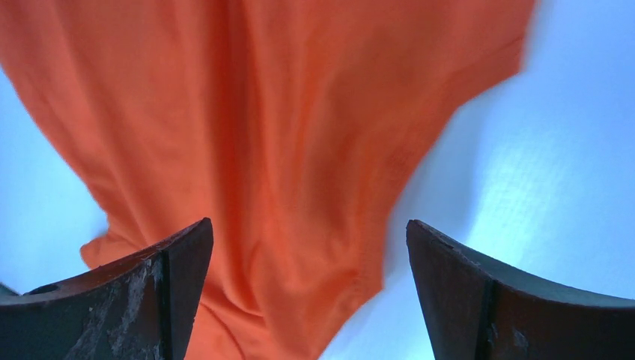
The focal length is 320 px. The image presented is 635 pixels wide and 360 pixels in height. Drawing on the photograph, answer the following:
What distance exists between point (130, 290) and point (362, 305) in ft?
0.51

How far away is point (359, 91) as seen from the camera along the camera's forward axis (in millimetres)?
179

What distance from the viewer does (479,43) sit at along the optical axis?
0.505 ft

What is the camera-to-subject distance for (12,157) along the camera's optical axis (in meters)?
0.31

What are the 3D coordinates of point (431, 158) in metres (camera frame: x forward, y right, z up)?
(0.174, 0.061, 0.013)

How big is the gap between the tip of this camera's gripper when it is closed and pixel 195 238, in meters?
0.05

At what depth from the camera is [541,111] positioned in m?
0.15

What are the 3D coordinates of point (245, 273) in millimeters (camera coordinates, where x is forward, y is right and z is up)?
(230, -52, -65)

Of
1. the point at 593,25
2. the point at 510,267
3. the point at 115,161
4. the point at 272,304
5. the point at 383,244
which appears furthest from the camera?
the point at 115,161

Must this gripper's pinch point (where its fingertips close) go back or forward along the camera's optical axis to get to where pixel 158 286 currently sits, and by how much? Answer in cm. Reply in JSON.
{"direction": "back", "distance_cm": 5.3}

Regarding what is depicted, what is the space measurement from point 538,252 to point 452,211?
0.05 metres

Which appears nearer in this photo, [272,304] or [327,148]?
[327,148]

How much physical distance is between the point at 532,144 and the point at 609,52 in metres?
0.05

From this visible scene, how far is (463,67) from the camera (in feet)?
0.52

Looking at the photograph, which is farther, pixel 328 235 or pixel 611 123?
pixel 328 235

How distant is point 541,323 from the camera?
62mm

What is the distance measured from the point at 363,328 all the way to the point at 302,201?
0.09m

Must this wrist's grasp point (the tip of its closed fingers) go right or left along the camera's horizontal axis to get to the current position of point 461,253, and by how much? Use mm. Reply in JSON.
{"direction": "right", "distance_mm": 49}

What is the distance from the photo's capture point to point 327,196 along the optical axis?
198 mm

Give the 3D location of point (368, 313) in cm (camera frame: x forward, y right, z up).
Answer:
(21.0, 3.3, -8.5)

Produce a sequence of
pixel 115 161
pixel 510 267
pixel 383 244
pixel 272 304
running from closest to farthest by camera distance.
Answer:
pixel 510 267, pixel 383 244, pixel 272 304, pixel 115 161

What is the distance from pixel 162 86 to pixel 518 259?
248 mm

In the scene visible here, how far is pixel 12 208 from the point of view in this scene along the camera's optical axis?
0.33 m

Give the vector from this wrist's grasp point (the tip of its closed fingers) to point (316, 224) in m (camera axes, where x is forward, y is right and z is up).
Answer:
(0.057, 0.003, -0.006)

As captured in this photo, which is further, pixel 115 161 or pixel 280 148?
pixel 115 161

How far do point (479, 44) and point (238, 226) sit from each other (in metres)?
0.18

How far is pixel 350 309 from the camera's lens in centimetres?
21.0
